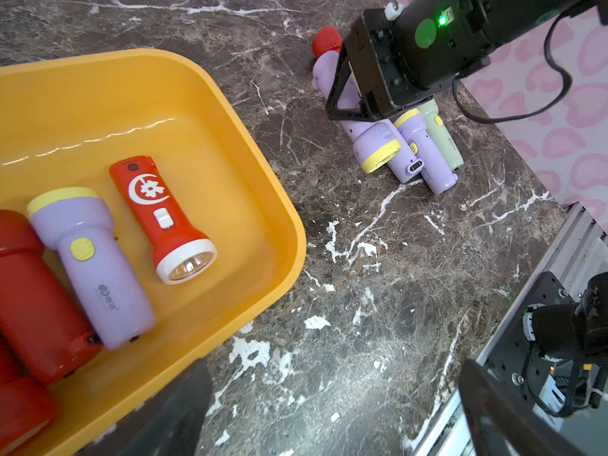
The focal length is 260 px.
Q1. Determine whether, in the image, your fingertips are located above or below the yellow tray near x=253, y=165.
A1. below

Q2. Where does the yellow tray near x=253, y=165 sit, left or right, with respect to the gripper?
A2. left

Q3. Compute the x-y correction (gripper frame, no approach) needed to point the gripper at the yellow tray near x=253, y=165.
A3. left 2.9 in, up 1.1 in

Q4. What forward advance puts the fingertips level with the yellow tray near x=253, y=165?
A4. 6.9 in

